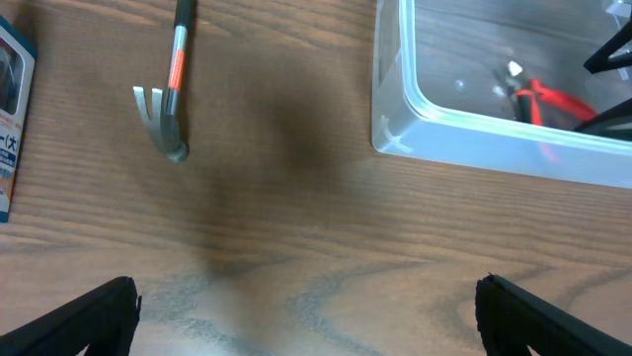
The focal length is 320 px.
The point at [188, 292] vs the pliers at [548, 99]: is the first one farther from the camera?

no

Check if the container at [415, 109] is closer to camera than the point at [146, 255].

yes

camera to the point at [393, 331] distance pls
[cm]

Approximately 23.7 cm.

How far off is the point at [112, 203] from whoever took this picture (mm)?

It's 227 mm away.

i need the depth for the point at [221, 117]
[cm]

Maybe 25.7 cm.

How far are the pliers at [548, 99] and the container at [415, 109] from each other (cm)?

The distance is about 22.9 cm.

